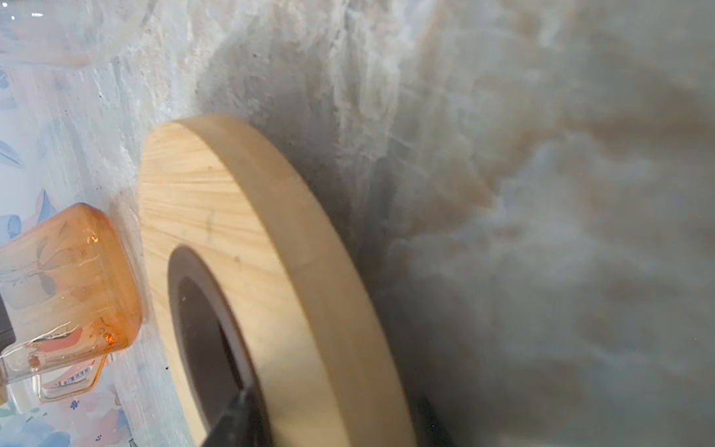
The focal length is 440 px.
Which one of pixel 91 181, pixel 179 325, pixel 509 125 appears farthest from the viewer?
pixel 91 181

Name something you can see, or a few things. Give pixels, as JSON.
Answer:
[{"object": "orange glass server", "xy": [72, 292]}]

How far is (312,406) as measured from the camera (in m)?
0.073

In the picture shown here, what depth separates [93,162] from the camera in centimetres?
29.8

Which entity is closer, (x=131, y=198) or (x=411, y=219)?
(x=411, y=219)

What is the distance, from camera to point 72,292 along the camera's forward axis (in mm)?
281

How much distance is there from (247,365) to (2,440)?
0.812m

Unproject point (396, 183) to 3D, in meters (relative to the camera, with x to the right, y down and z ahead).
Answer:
(0.007, -0.007, 0.083)

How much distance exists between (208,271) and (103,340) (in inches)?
9.98

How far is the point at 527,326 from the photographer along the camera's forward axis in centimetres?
7.3

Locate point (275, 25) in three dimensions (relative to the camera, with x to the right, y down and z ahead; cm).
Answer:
(-1.9, -4.1, 9.4)

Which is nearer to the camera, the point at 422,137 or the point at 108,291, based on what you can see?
the point at 422,137

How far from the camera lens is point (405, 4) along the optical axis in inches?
2.64

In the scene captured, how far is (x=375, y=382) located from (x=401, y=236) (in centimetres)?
2.7

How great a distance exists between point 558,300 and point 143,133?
18.1cm

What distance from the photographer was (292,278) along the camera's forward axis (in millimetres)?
68

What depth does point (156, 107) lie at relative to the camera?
166mm

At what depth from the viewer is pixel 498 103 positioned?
62mm
